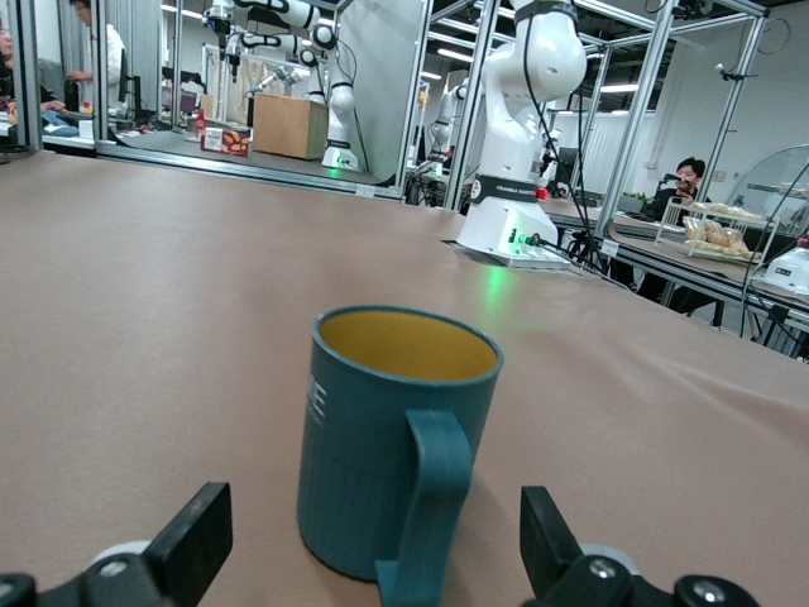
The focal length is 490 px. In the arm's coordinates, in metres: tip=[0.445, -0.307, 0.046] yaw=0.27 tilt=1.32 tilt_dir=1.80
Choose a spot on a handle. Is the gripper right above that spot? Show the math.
Handle: at (411, 581)
Where the gripper would land: below the picture
Error right in the picture: about 0.016 m
Error up in the picture: about -0.006 m (measured in the arm's xy plane; from this camera angle, the point appears above the landing spot)
Picture right, in the arm's axes = (cos(yaw), sin(yaw)) = (cos(0.27), sin(0.27)) = (0.964, 0.267)
Picture up, in the arm's axes = (-sin(yaw), cos(yaw)) = (-0.267, 0.964)
Move = error right * picture right + error up * picture up = 0.016 * (0.964, 0.267) + (-0.006) * (-0.267, 0.964) = (0.017, -0.002) m
Target = tip + move = (0.445, -0.307) + (0.017, -0.002) = (0.462, -0.309) m
Length of the move = sqrt(0.017^2 + (-0.002)^2) = 0.017 m
Lined up (within 0.02 m)? 0.017 < 0.02, so yes
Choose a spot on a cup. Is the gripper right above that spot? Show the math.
Cup: at (402, 378)
Where the gripper would land: below the picture
Error right in the picture: about 0.003 m
Error up in the picture: about 0.014 m
Picture right, in the arm's axes = (cos(yaw), sin(yaw)) = (cos(0.27), sin(0.27)) = (0.964, 0.267)
Picture up, in the arm's axes = (-sin(yaw), cos(yaw)) = (-0.267, 0.964)
Move = error right * picture right + error up * picture up = 0.003 * (0.964, 0.267) + 0.014 * (-0.267, 0.964) = (-0.001, 0.014) m
Target = tip + move = (0.445, -0.307) + (-0.001, 0.014) = (0.444, -0.293) m
Length of the move = sqrt((-0.001)^2 + 0.014^2) = 0.014 m
Lined up (within 0.02 m)? 0.014 < 0.02, so yes
